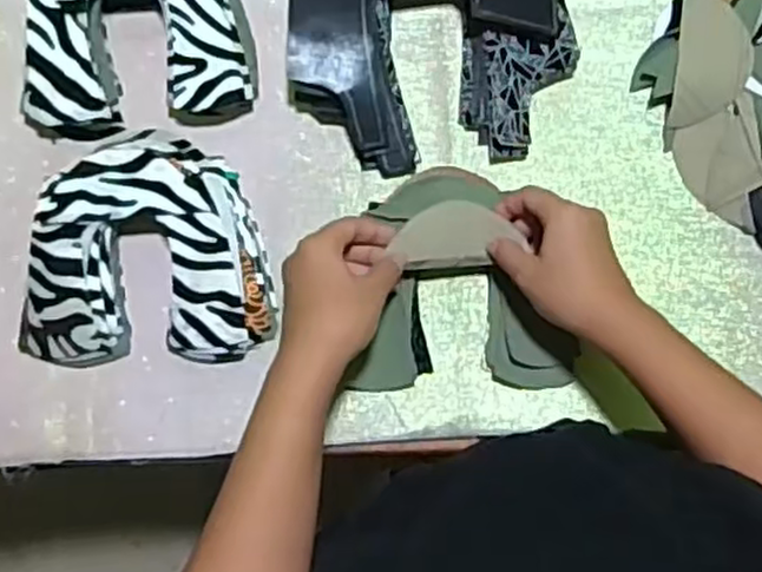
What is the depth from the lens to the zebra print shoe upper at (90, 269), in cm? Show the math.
Edge pixels: (23, 300), (277, 300)
Actual size across the line of sight ≈ 18.0 cm
Size in the image = 277 − 23 = 254 px
Focal length ≈ 840 px
Depth = focal length × actual size ÷ size in the image = 840 × 18.0 ÷ 254 = 59.5 cm
